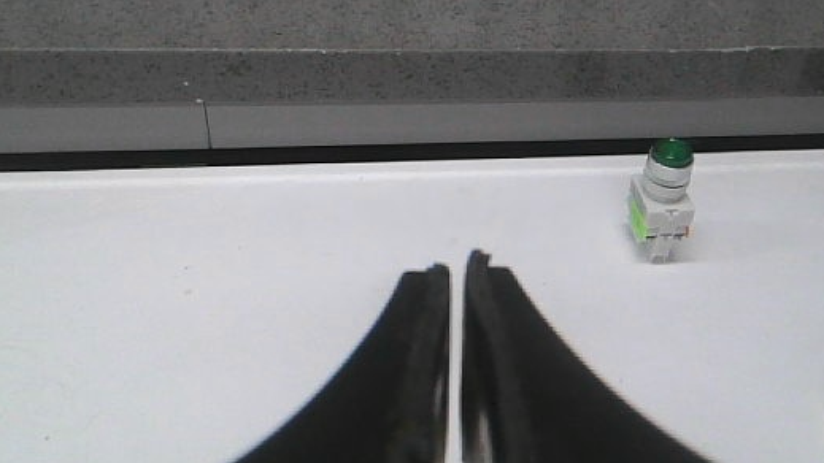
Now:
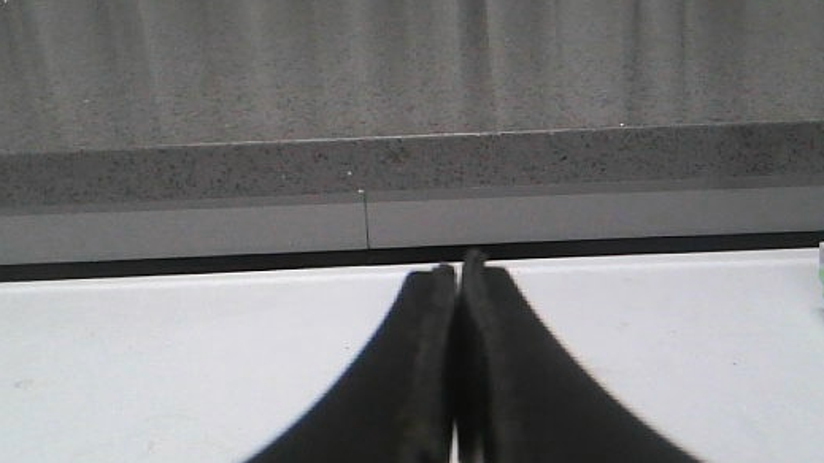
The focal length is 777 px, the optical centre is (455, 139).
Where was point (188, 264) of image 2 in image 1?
[13, 161]
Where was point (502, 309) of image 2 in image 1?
on the gripper
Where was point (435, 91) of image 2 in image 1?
out of view
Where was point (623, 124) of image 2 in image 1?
[469, 45]
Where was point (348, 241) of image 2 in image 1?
[188, 142]
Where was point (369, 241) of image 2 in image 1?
[204, 143]
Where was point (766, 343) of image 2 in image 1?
[574, 262]
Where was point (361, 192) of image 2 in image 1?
[199, 102]
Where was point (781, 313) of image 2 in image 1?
[592, 229]
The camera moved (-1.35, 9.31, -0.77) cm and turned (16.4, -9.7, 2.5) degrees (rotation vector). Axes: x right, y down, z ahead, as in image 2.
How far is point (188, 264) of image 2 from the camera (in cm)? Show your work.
In image 1: (13, 161)
Lens distortion: small
With the camera's turn undone = (13, 161) rotated by (-16.4, 9.7, -2.5) degrees = (162, 398)
Disparity in y = 398 - 264 = 134 px
Pixels from centre = 398 - 139 = 259 px
Depth = (focal length * move down - pixels from centre * move ahead) / disparity = (777 * 9.31 - 259 * (-0.77)) / 134 = (7233.87 - (-199.43)) / 134 = 7433.3 / 134 = 55.5 cm
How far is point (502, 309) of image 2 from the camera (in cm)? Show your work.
In image 1: it moves with the camera, so can't triangulate
Depth by eye ~ 10.5 cm
